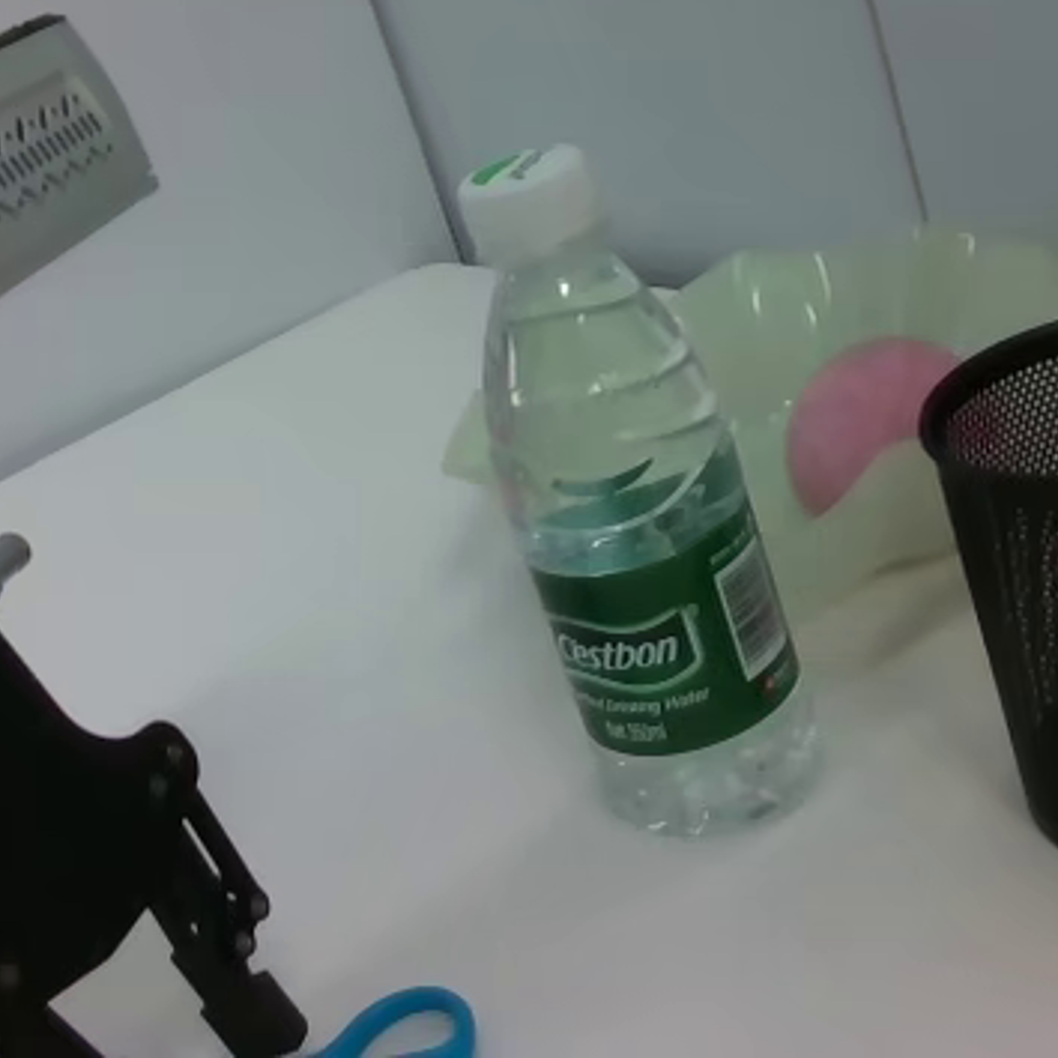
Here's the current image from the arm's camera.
> Determine the physical width of the bottle. Use mm. Digits only.
58
> Sanity check: how long is the bottle really? Use mm. Digits only.
179
> What's the distance to the bottle from the camera position? Use mm. Digits only.
436
